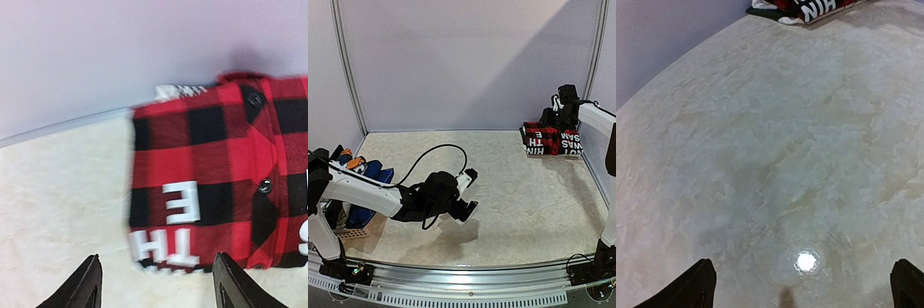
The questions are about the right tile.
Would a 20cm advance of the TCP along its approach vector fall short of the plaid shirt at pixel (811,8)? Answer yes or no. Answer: Yes.
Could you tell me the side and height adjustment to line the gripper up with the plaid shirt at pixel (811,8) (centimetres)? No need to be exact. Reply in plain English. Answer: For the TCP to aim directly at the plaid shirt at pixel (811,8), the required in-plane correction is 1cm right and 18cm up.
